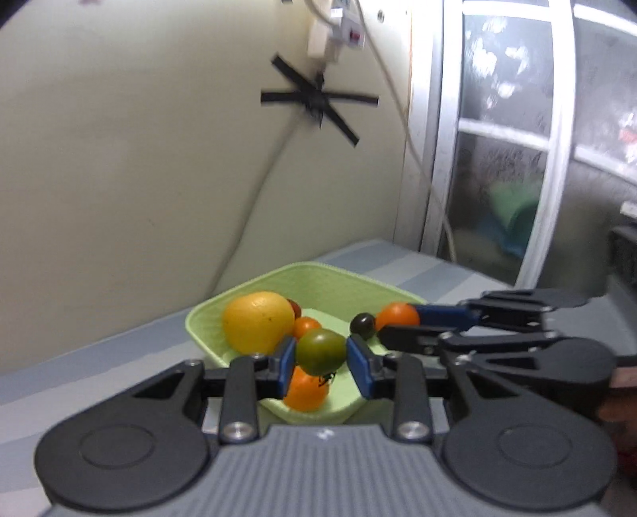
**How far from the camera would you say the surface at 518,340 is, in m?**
about 0.126 m

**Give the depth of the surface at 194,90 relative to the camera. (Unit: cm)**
about 26.2 cm

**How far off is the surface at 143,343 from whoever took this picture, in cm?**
about 28.1 cm

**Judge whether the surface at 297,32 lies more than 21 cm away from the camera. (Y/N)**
Y

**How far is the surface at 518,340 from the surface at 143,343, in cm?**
about 34.2 cm

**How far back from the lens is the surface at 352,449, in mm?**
about 51 mm

